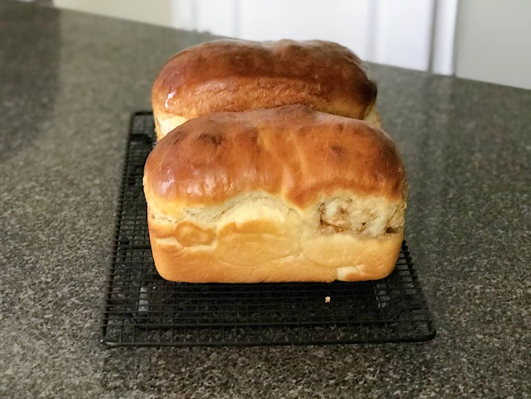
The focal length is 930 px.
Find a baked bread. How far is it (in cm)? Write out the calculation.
Pixel: (275, 199)
Endpoints: (148, 199), (404, 197)
Size in the image = √((404 - 148)² + (199 - 197)²) = 256 px
Physical size ≈ 20.5 cm
Distance from the camera = focal length × physical size / size in the image = 930 × 20.5 / 256 = 74.5 cm
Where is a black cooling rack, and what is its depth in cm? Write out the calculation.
Pixel: (243, 303)
Endpoints: (113, 263), (434, 335)
Size in the image = √((434 - 113)² + (335 - 263)²) = 329 px
Physical size ≈ 26.7 cm
Distance from the camera = focal length × physical size / size in the image = 930 × 26.7 / 329 = 75.5 cm
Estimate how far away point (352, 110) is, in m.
0.857
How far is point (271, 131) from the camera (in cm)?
75.1
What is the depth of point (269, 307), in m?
0.760
